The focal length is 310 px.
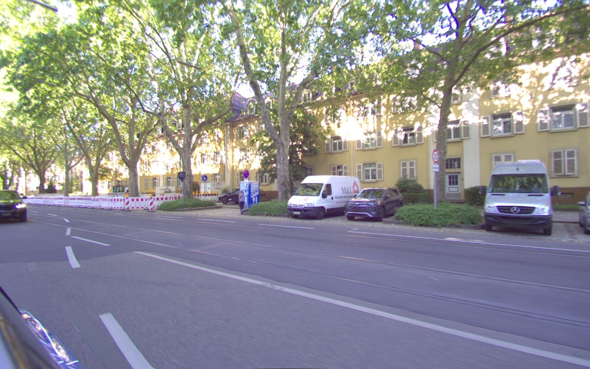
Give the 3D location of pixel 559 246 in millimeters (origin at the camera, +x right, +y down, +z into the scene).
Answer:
(7213, 1647, 8228)

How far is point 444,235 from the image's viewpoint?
10.8 m

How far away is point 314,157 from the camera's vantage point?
29419 mm

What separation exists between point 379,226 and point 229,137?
30.0m

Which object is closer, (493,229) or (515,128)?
(493,229)

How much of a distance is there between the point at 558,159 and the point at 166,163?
47.9 metres

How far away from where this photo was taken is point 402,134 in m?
26.9

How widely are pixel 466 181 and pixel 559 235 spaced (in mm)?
13810

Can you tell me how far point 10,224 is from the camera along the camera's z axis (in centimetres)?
1549

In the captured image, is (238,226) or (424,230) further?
(238,226)

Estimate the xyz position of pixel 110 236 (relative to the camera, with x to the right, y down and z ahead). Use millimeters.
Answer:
(-6340, 1804, 10825)

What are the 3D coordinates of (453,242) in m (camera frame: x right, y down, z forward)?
(4.60, 1.63, 8.66)

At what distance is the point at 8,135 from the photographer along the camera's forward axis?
156 ft

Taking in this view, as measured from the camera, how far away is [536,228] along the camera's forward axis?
32.6ft

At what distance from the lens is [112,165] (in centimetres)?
6232

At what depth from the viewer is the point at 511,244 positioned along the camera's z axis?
8.34 meters

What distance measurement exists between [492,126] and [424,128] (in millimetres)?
4754

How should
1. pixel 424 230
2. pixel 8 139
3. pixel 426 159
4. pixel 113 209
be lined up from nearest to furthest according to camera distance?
pixel 424 230 → pixel 426 159 → pixel 113 209 → pixel 8 139

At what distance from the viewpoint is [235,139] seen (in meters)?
40.1

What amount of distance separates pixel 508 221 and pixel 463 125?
15.7 m

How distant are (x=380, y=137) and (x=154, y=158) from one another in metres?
39.7

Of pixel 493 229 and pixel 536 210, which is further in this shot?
pixel 493 229

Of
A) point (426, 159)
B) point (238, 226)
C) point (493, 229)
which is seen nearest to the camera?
point (493, 229)
